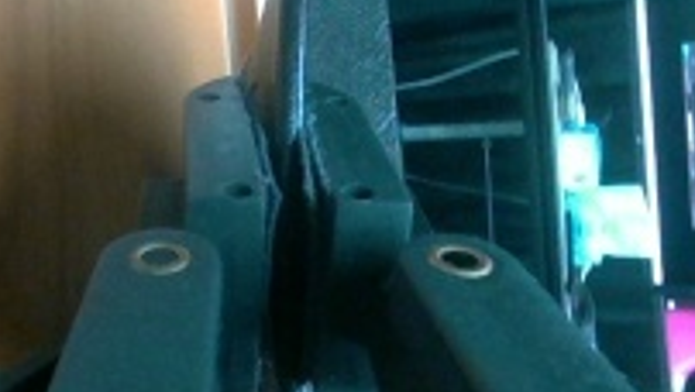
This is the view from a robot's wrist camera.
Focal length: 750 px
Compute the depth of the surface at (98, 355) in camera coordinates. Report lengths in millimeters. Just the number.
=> 58
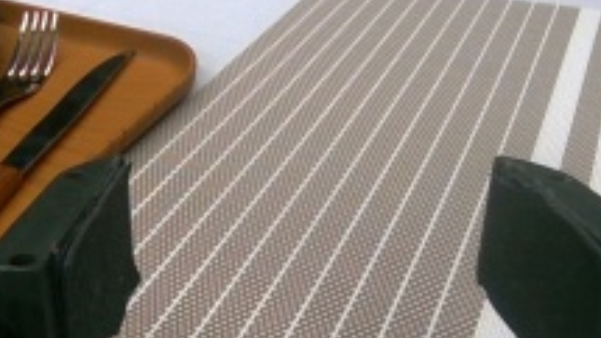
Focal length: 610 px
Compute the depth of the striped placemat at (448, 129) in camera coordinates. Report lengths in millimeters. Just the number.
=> 266
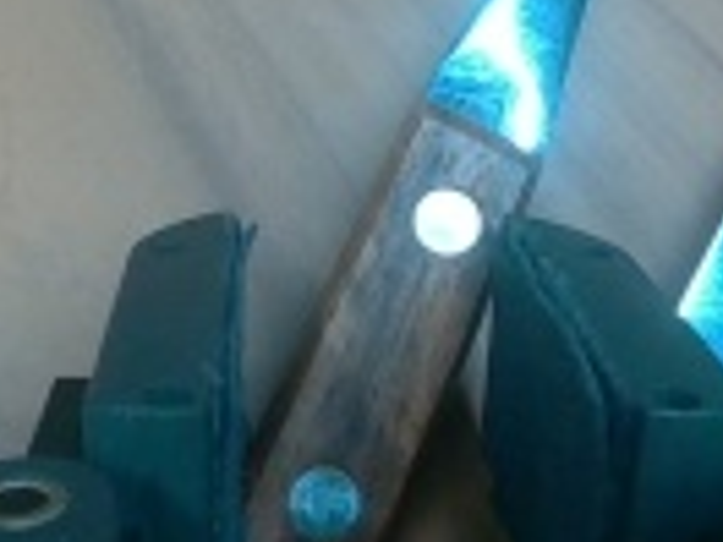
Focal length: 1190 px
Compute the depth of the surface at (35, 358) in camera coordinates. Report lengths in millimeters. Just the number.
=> 108
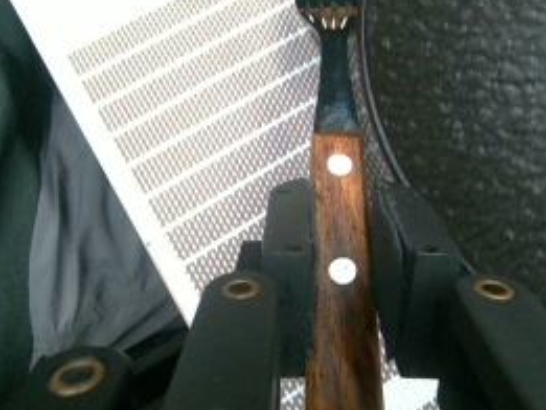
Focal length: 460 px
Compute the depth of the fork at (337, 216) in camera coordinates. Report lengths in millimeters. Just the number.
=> 98
